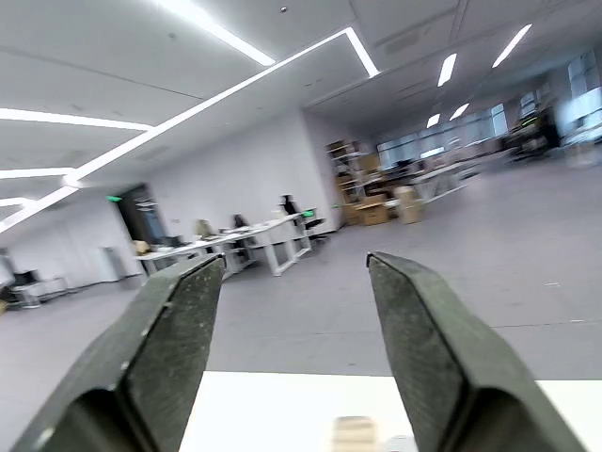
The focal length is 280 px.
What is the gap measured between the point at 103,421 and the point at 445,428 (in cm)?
6.7

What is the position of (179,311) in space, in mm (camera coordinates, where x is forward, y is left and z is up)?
(69, 28, -16)

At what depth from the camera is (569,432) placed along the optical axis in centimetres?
3.9

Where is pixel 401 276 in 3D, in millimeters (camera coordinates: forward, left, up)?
(73, -27, -8)

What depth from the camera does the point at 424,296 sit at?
0.06 metres

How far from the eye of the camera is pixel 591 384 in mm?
342

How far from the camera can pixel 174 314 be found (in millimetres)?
67

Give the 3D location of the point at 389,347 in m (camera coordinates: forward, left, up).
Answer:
(0.083, -0.027, -0.030)

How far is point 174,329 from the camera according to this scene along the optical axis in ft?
0.22

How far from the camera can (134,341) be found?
0.06 meters

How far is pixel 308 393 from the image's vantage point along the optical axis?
1.589 ft

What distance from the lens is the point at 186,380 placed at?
2.97 inches

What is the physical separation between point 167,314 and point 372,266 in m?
0.06

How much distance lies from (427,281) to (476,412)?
0.091ft

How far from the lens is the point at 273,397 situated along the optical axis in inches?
19.70
